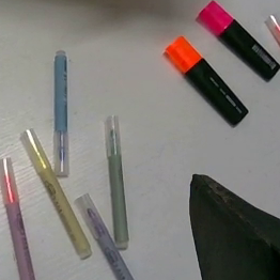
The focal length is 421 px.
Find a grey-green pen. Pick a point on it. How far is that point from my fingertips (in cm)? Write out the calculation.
Where the fingertips would meet: at (81, 182), depth ~ 14.9 cm
Grey-green pen: at (115, 183), depth ~ 37.4 cm
Ahead = object depth - fingertip depth = 37.4 - 14.9 = 22.5 cm
Right of the fingertips ~ 2.2 cm
Down from the fingertips ~ 2.6 cm
Straight-line distance = sqrt(ahead**2 + right**2 + down**2) = sqrt(22.5**2 + 2.2**2 + 2.6**2) = 22.8 cm
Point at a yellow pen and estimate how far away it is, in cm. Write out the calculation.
Position in the image: (59, 204)
Edges: (24, 131), (88, 257)
Size in pixels = sqrt((88 - 24)**2 + (257 - 131)**2) = 141 px
Real size ~ 12.1 cm
Depth = focal length * real size / size in pixels = 421 * 12.1 / 141 = 36.1 cm
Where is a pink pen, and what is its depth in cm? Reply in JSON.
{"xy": [18, 229], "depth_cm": 34.1}
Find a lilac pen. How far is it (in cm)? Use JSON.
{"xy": [113, 258], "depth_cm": 35.2}
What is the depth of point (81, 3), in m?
0.431
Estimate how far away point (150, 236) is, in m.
0.372
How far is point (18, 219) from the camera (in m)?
0.344
